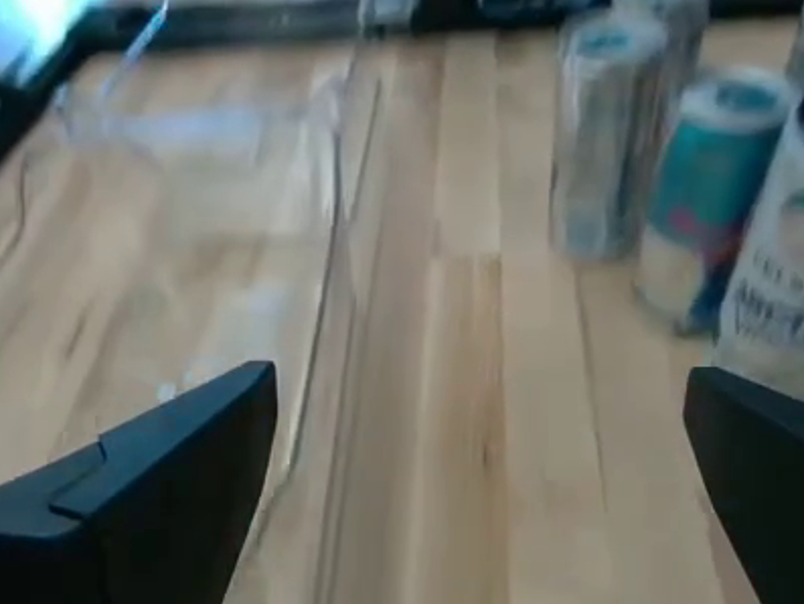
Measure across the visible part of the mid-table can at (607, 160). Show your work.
True span ≈ 13.4 cm
Edges: (601, 258), (618, 17)
Span in the image = √((618 − 601)² + (258 − 17)²) = 242 px
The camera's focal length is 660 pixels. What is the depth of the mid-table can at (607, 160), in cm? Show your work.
Distance = focal length × true span / span in the image = 660 × 13.4 / 242 = 36.5 cm
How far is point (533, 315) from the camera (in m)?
0.38
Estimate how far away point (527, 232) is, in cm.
42.7
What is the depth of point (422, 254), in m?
0.42
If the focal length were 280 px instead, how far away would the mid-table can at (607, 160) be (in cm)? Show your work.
Distance = focal length × true span / span in the image = 280 × 13.4 / 242 = 15.5 cm
